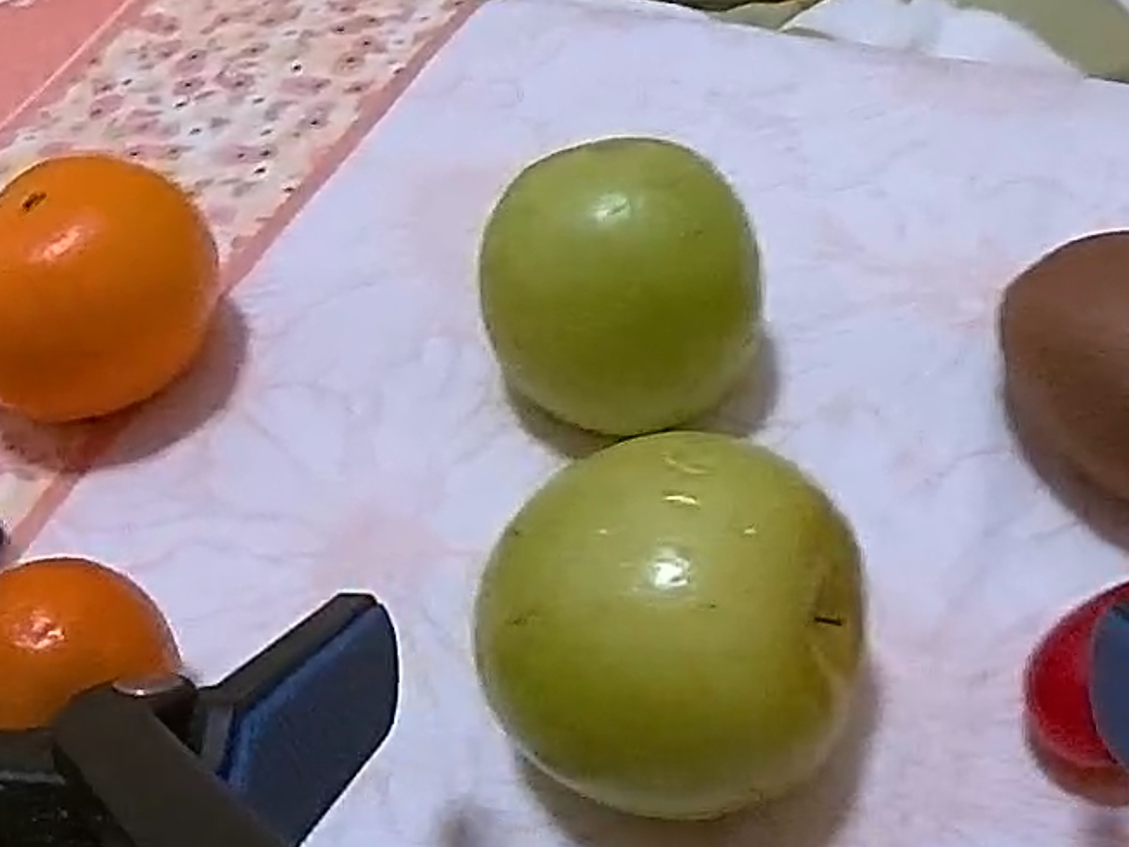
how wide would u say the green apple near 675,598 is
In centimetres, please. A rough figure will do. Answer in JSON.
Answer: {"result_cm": 5}
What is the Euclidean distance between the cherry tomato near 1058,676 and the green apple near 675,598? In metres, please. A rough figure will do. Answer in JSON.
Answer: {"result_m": 0.06}
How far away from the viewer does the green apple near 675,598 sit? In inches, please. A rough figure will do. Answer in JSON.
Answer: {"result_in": 6}
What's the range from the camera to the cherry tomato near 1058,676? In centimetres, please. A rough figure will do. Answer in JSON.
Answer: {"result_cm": 18}
